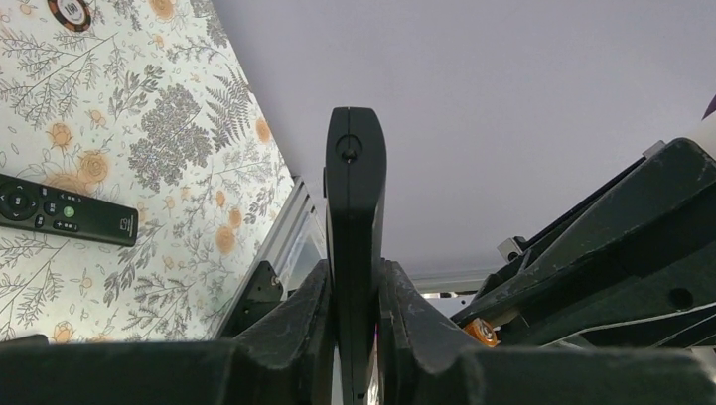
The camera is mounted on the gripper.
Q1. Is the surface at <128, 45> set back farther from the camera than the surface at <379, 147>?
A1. Yes

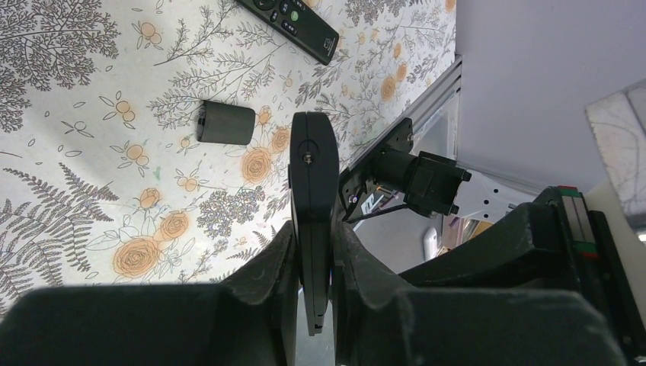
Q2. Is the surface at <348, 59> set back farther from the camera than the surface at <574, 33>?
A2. No

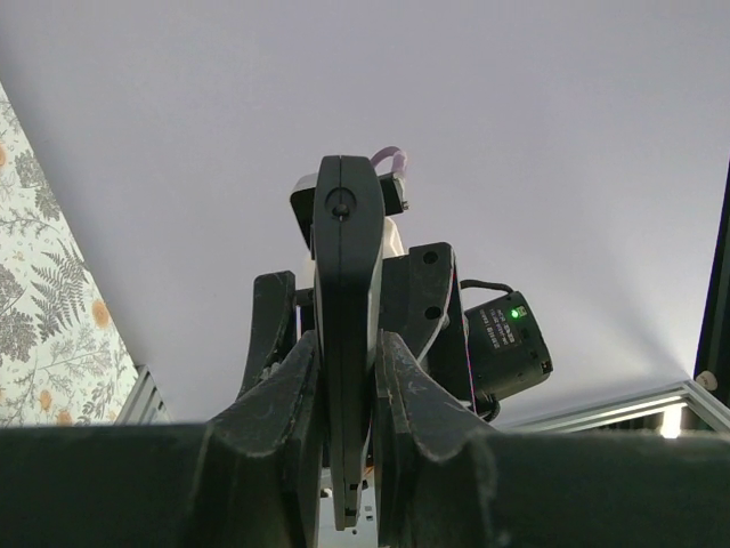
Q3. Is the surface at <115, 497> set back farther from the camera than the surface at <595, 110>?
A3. No

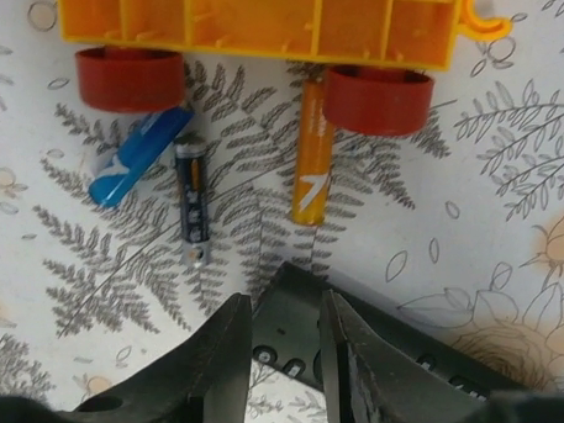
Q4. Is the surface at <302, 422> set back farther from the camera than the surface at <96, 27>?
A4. Yes

